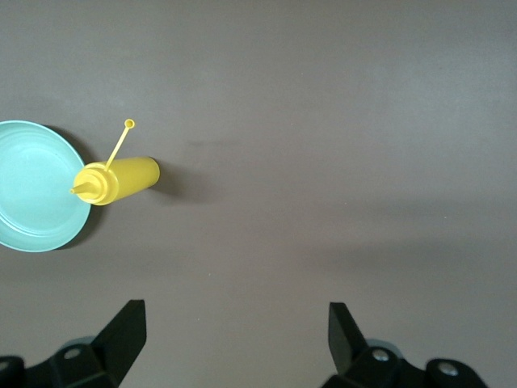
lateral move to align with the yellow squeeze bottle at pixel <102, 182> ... Left by 0.16m
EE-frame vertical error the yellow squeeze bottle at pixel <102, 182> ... Up by 0.05m
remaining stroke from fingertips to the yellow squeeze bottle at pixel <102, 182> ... 0.18m
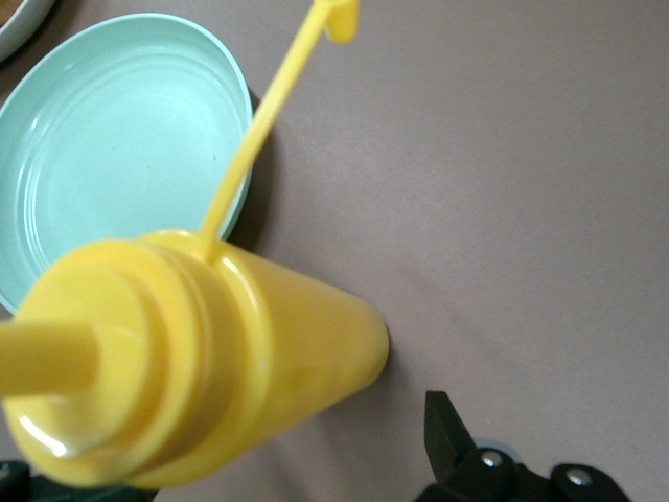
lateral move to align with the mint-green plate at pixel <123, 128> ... Left by 0.13m
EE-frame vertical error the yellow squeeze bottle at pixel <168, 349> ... Up by 0.06m
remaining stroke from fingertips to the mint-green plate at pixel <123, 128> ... 0.12m
